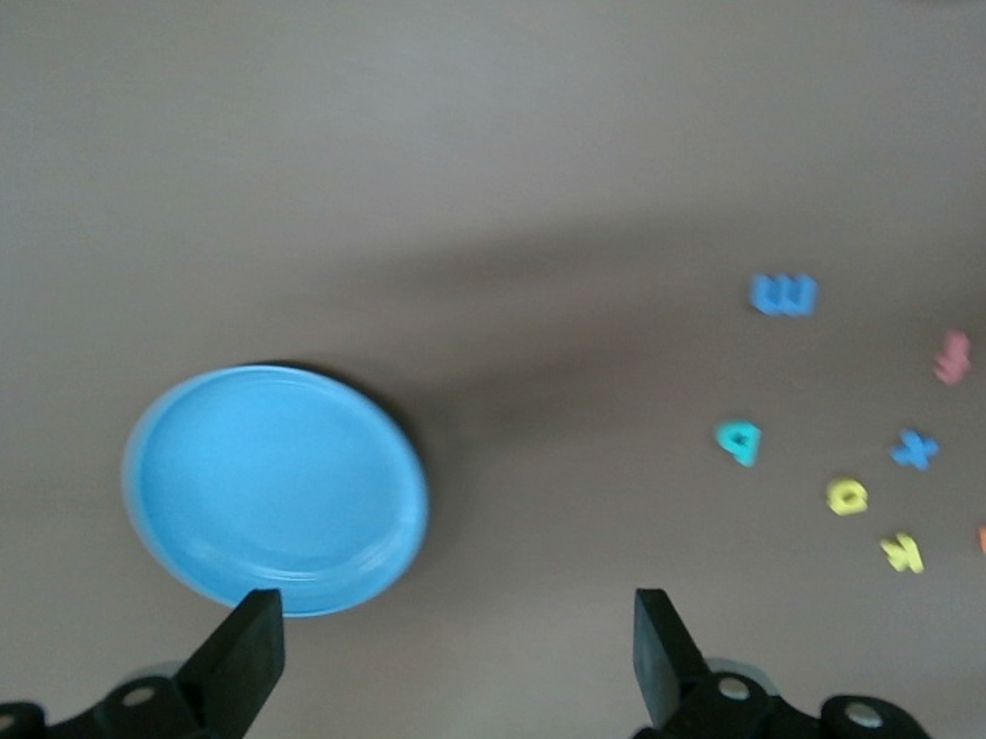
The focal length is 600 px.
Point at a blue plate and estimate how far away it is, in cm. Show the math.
Position in the image: (271, 478)
Edges: (125, 460), (425, 517)
Apparent span = √((425 − 125)² + (517 − 460)²) = 305 px
True span ≈ 20.1 cm
Distance from the camera = focal length × true span ÷ apparent span = 600 × 20.1 ÷ 305 = 39.5 cm
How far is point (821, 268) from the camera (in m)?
0.39
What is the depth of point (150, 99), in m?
0.34
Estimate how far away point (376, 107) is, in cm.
34.8
